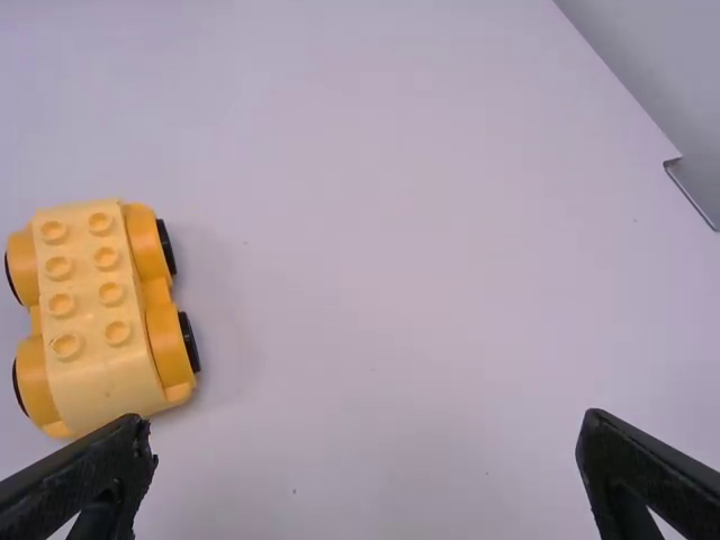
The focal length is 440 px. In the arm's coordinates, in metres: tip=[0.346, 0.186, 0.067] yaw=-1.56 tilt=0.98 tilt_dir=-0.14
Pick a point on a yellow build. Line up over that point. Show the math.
Yellow build: at (108, 351)
Going straight down, the gripper lands at: (309, 477)
Offset right in the image ≈ -0.077 m
Offset up in the image ≈ 0.035 m
Image right, in the arm's axes = (cos(yaw), sin(yaw)) = (cos(-1.56), sin(-1.56)) = (0.011, -1.000)
Image up, in the arm's axes = (-sin(yaw), cos(yaw)) = (1.000, 0.011)
Move = offset right × image right + offset up × image up = -0.077 × (0.011, -1.000) + 0.035 × (1.000, 0.011) = (0.034, 0.077) m
New position = tip + move = (0.346, 0.186) + (0.034, 0.077) = (0.380, 0.263) m
Distance to move = √(0.034² + 0.077²) = 0.084 m
Lined up before moving (within 0.02 m)? 0.084 ≥ 0.02, so no
